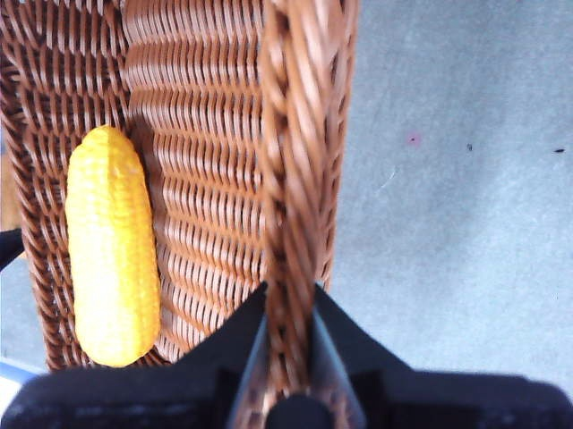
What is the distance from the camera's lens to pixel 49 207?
23.2 cm

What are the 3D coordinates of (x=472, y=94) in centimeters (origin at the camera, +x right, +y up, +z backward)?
(12.2, 8.1, -27.6)

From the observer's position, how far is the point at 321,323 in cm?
10.1

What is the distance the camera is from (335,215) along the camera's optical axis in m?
0.141

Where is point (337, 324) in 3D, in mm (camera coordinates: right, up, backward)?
(11, -27, -99)

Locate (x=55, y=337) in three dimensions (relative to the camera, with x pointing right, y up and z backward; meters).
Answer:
(-0.141, -0.074, -0.240)

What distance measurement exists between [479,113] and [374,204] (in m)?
0.094

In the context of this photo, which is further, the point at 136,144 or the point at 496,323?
the point at 496,323

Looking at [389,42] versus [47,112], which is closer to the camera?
[47,112]

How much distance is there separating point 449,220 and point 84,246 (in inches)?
9.15

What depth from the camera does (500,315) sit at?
0.283m

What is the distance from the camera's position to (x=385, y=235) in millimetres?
301

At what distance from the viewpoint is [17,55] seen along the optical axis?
0.709 ft

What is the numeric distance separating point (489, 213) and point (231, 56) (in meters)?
0.202

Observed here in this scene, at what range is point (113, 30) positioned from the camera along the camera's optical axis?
23.2cm

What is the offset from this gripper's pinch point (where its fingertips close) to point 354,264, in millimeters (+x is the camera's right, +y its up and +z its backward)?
(47, -14, -176)

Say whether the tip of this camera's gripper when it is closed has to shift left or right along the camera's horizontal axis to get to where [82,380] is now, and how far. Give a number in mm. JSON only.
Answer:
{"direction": "left", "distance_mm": 29}

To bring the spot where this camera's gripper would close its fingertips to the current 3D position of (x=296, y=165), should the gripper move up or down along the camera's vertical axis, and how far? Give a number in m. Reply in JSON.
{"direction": "up", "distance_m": 0.038}

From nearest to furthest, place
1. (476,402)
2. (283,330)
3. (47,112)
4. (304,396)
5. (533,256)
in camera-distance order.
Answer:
(476,402) → (304,396) → (283,330) → (47,112) → (533,256)

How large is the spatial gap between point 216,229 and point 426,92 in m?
0.182

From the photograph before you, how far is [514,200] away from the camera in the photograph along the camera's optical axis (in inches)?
10.80

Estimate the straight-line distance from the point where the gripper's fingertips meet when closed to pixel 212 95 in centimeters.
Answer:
10.7

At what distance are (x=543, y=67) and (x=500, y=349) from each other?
7.61 inches

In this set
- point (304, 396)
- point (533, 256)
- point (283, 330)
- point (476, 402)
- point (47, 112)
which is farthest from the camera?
point (533, 256)

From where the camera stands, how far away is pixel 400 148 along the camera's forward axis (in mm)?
292

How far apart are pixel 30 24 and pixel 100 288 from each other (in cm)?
14.7
